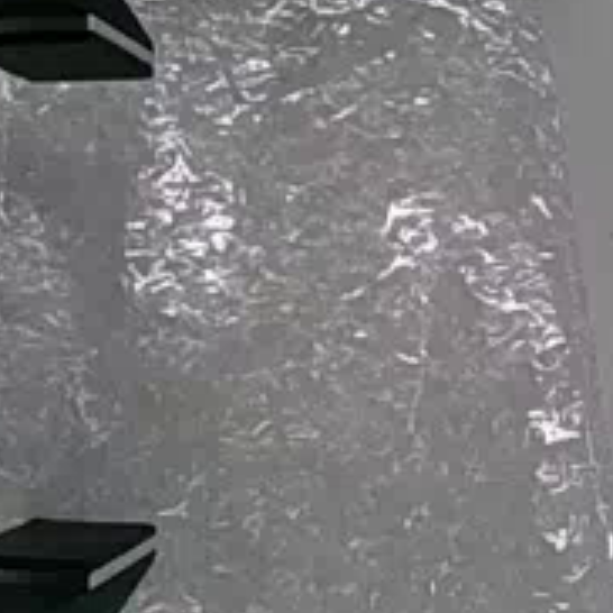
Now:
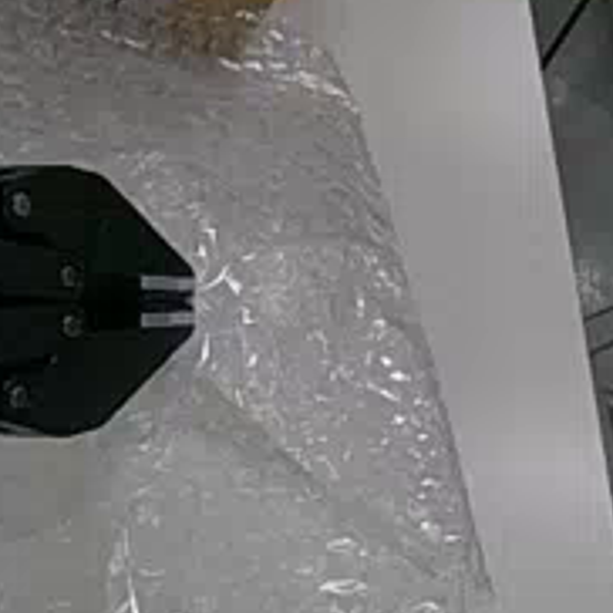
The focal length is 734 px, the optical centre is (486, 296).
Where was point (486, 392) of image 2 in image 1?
out of view
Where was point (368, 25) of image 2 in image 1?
out of view
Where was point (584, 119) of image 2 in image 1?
out of view
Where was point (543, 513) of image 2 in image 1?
out of view
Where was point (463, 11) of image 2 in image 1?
out of view
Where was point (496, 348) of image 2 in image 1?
out of view
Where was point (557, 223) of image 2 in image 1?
out of view
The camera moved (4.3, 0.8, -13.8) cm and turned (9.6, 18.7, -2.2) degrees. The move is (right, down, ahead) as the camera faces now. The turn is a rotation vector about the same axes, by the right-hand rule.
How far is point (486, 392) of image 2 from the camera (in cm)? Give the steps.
In image 1: out of view, so can't triangulate
Depth ~ 48.1 cm
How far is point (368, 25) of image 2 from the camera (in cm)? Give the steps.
In image 1: out of view, so can't triangulate
Depth ~ 55.4 cm
